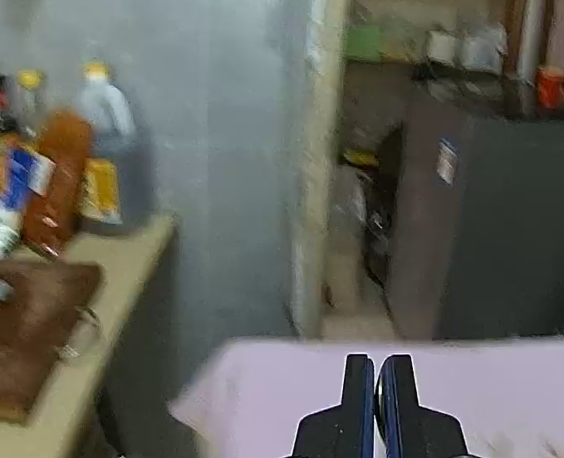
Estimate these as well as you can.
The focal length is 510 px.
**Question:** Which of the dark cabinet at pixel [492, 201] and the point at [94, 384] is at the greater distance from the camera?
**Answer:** dark cabinet at pixel [492, 201]

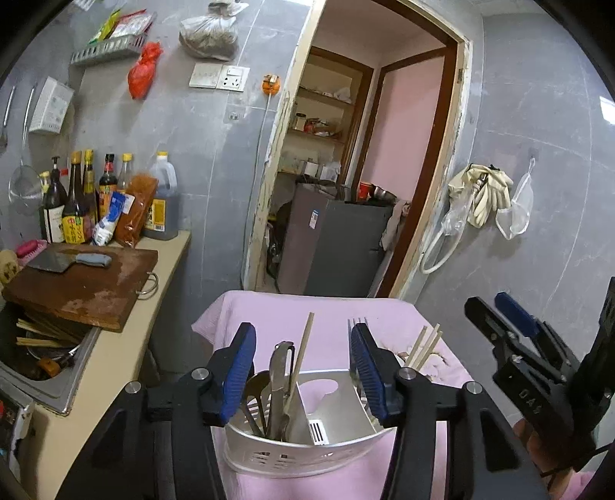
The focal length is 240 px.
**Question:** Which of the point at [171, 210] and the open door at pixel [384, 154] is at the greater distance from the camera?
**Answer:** open door at pixel [384, 154]

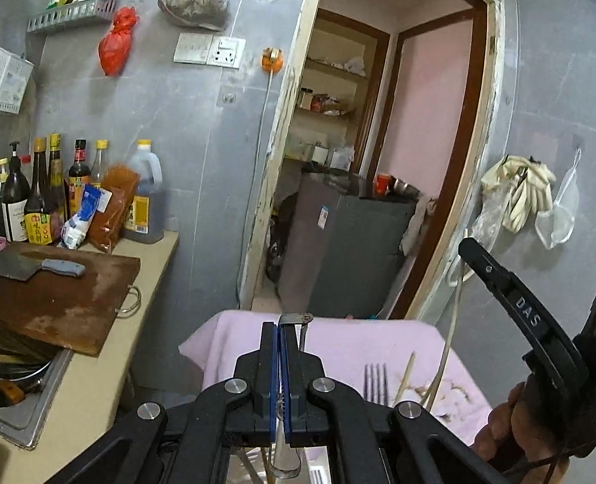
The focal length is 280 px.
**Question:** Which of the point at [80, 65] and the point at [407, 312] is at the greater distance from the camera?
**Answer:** point at [407, 312]

